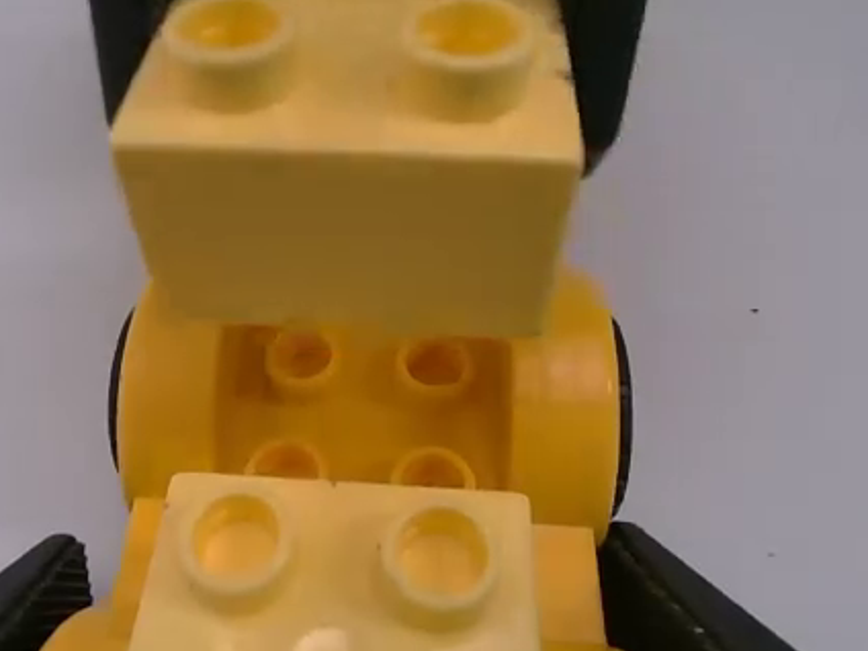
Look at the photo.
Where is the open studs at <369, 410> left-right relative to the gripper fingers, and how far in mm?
right: 3

